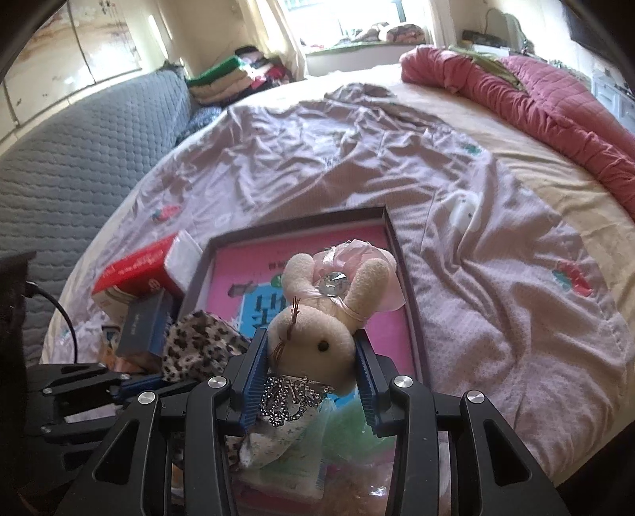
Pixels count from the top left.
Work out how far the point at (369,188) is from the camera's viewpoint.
13.3 inches
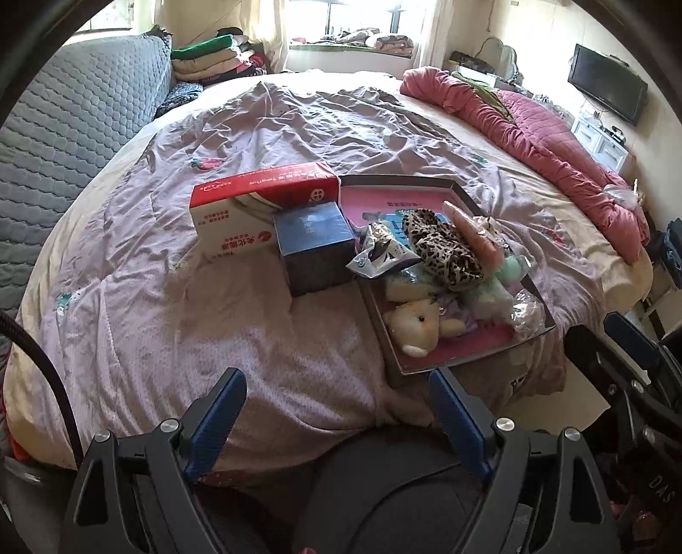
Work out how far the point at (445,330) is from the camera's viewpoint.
9.0 inches
